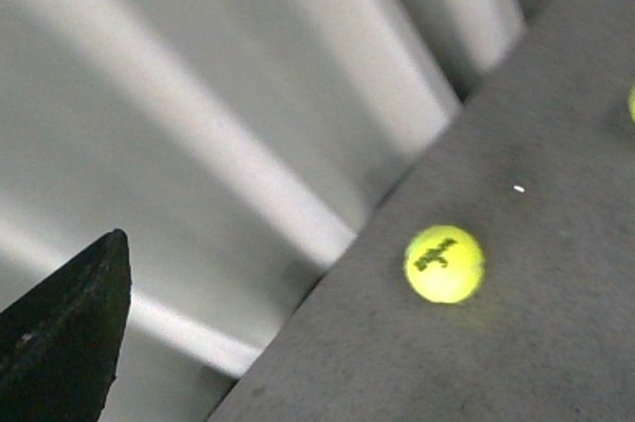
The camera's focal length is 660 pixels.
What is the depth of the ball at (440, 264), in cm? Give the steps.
True size ≈ 7.0 cm
Endpoints: (405, 264), (483, 264)
Size in pixels = 483 - 405 = 78 px
Distance from the camera = focal length * true size / size in pixels = 660 * 7.0 / 78 = 59.2 cm
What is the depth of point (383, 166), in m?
0.711
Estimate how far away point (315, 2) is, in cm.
55.2
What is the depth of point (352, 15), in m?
0.570
